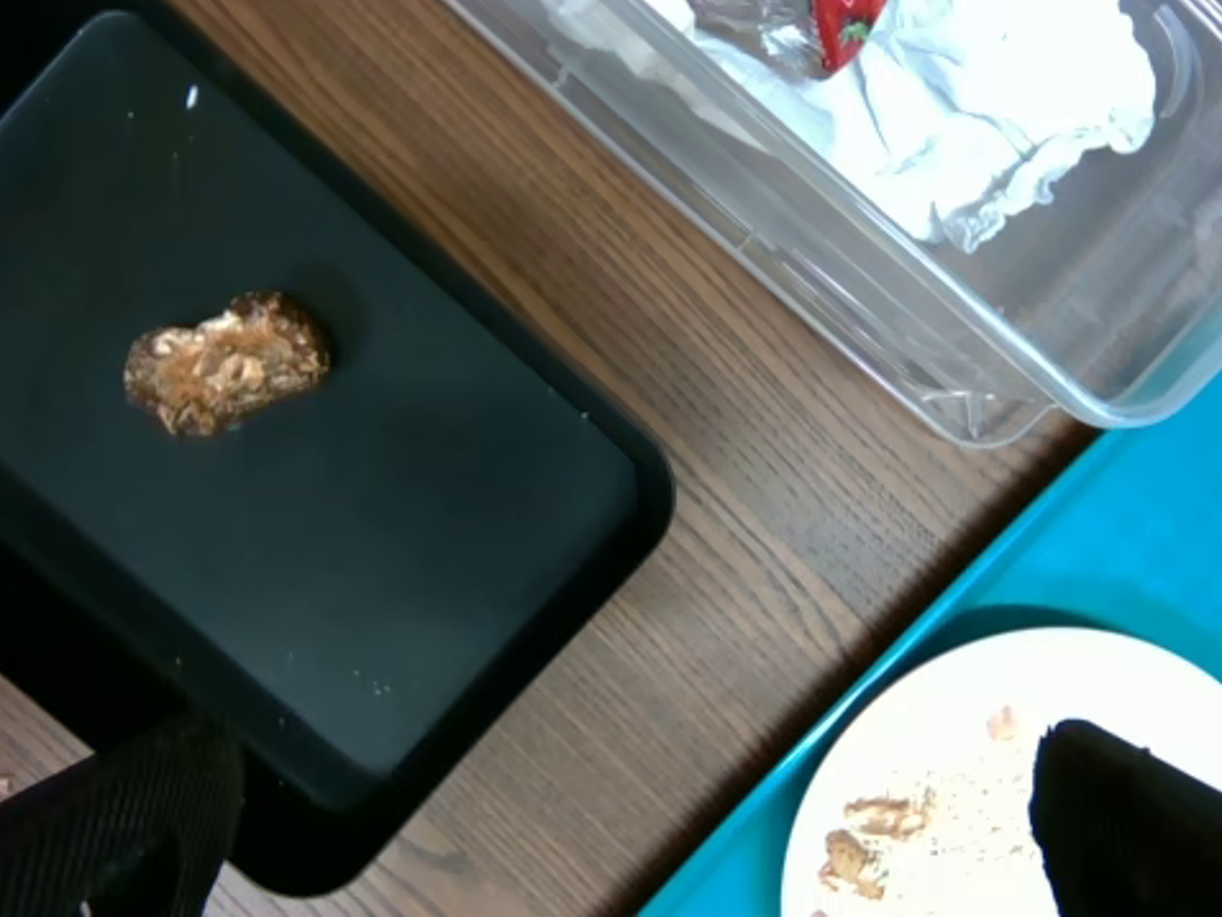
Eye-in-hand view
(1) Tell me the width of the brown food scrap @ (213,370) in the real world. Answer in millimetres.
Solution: 33 mm
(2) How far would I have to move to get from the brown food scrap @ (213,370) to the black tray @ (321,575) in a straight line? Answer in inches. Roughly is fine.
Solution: 3 in
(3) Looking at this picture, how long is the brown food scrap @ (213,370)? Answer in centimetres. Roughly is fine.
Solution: 7 cm
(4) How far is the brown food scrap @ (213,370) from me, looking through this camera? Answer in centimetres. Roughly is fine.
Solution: 27 cm
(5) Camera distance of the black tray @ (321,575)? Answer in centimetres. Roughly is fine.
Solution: 30 cm
